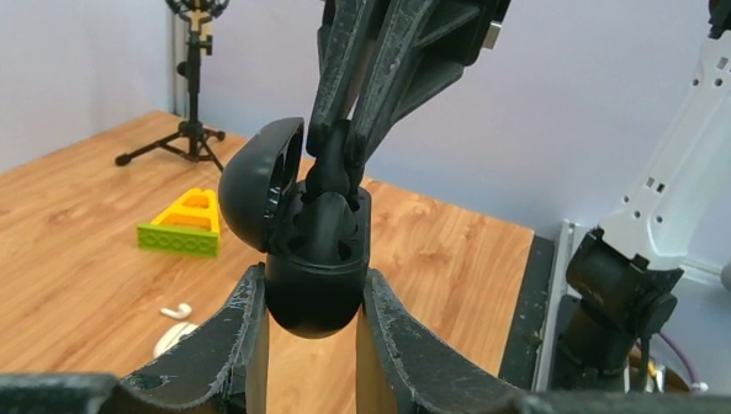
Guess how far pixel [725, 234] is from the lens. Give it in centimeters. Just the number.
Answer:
79
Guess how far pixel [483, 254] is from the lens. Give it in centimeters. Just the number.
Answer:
74
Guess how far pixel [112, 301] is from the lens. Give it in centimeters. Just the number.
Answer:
54
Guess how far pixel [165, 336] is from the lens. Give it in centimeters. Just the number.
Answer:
50
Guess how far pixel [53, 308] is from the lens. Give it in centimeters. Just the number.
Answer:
51
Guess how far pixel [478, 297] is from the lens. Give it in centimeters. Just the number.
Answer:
65
